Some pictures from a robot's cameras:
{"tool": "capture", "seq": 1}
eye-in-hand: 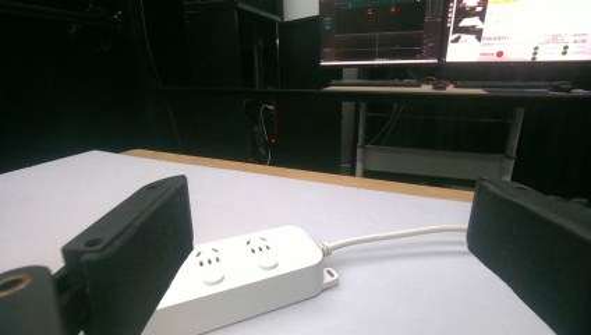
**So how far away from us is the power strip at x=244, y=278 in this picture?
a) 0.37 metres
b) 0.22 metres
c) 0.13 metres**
b

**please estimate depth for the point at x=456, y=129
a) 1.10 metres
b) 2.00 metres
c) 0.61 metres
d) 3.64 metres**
b

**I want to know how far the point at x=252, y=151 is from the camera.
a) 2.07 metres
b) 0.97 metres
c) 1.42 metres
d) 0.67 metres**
a

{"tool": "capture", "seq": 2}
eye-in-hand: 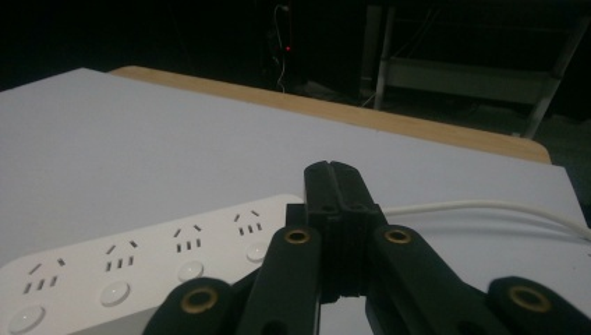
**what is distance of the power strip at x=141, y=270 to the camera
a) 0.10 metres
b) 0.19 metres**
b

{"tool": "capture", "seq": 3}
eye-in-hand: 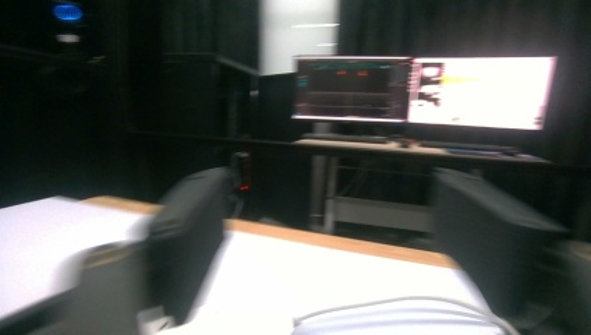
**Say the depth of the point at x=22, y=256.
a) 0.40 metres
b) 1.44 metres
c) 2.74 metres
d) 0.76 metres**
a

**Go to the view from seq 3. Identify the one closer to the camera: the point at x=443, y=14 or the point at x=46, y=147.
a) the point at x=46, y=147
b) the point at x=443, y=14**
a

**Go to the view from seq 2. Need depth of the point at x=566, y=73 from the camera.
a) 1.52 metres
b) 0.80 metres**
a

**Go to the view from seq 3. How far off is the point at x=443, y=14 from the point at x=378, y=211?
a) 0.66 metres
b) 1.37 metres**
b

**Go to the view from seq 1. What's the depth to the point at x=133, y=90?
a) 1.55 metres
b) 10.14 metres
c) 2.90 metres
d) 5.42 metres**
a

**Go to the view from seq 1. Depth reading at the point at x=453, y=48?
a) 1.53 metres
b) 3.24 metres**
a

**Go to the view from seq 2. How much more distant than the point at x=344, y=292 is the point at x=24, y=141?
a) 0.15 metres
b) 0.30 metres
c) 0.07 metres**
b

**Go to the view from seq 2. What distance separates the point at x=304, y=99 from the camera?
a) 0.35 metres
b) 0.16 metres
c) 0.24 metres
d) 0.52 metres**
d

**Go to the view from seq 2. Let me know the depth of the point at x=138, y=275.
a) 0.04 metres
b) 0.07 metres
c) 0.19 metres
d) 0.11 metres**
c

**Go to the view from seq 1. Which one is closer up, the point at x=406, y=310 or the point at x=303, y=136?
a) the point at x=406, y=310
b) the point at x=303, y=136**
a

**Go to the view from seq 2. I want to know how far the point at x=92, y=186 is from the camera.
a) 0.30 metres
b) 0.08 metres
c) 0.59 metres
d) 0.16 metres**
a

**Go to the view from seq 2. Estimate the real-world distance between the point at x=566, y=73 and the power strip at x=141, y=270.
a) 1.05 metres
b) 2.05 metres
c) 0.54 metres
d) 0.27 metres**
b

